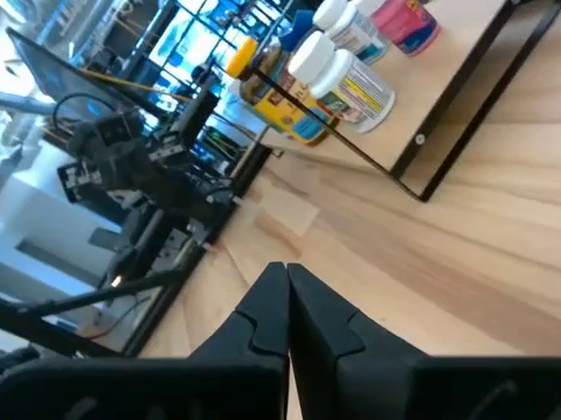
The point at column 542, row 246 closer than the point at column 146, row 298? (yes/no)

yes

The point at column 286, row 235 closer than the point at column 547, row 56? (yes/no)

no

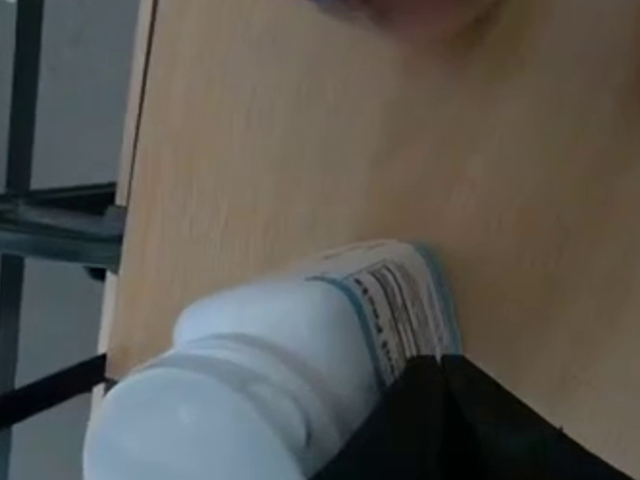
The point at column 53, row 301 closer than the point at column 209, row 288? (yes/no)

no

The point at column 452, row 112 closer than the point at column 33, row 159? (yes/no)

yes

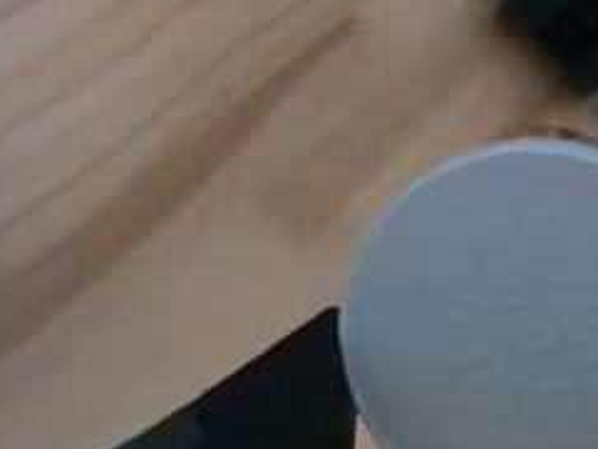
The point at column 318, row 177 closer than the point at column 35, row 281? (yes/no)

no

